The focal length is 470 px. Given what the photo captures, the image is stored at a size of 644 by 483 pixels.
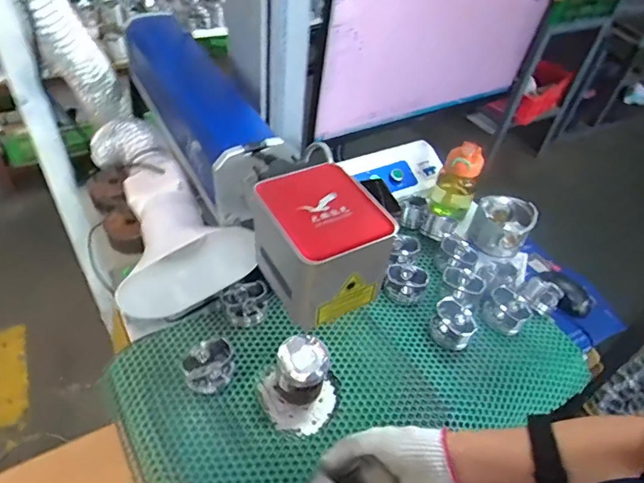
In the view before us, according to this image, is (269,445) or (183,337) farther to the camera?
(183,337)

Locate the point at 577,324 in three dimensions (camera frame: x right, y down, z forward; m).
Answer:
(0.483, 0.158, 0.887)

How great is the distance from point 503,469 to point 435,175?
0.775 meters

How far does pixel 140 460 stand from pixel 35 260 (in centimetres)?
214.3

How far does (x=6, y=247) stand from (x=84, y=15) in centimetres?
116.1

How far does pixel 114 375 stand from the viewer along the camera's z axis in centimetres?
70.3

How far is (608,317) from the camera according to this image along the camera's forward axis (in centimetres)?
92.9

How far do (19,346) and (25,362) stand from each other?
2.59 inches

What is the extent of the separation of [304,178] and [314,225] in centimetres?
7.1

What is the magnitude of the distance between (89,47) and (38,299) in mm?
2049

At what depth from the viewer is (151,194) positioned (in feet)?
2.070

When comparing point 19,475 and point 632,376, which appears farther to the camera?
point 632,376

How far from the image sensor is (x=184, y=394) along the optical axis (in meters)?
0.685

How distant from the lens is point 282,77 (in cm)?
66.6

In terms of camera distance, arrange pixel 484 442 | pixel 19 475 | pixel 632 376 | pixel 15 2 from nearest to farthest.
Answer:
pixel 484 442 < pixel 15 2 < pixel 19 475 < pixel 632 376

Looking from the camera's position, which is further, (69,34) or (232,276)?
(69,34)

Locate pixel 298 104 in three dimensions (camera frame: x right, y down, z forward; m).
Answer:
(-0.035, -0.204, 0.697)

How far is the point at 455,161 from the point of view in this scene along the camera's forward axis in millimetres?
977

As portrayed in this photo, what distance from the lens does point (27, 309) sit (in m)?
2.397

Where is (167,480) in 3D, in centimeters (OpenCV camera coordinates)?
(-20.0, 31.0, 60.6)

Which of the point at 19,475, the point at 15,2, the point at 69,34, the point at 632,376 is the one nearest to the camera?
the point at 15,2

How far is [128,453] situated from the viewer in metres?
0.648

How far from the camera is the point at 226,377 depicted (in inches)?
27.60
